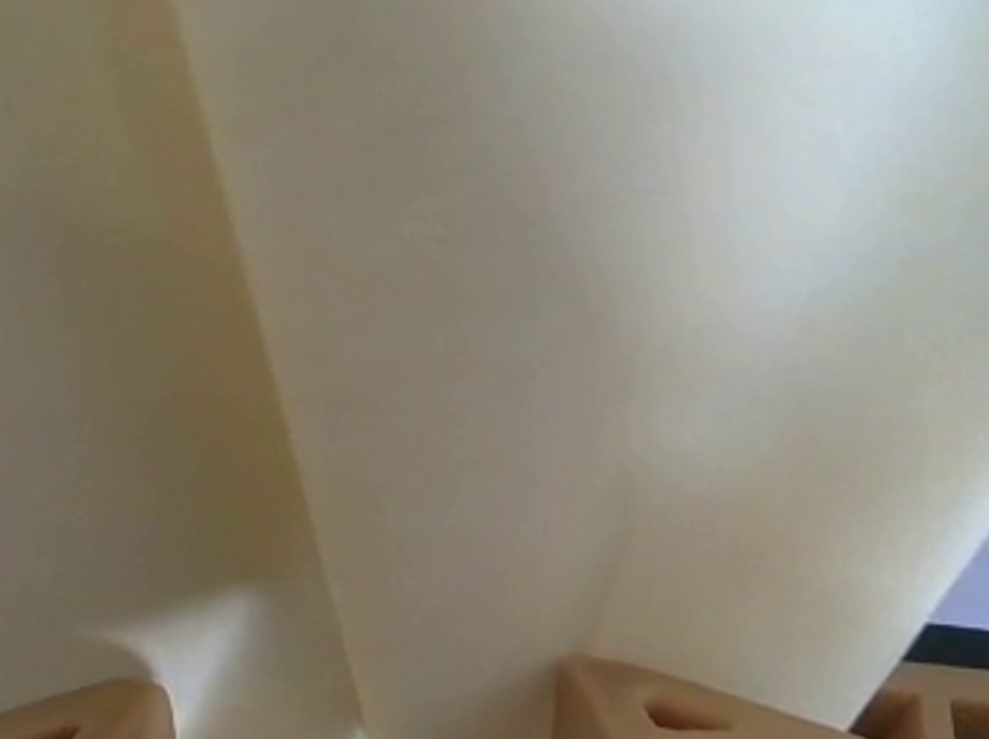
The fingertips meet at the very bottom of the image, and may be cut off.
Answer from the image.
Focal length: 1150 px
- jaws-to-paper seen at x=585, y=130 translation: right 2.0 centimeters; up 4.3 centimeters; forward 2.3 centimeters
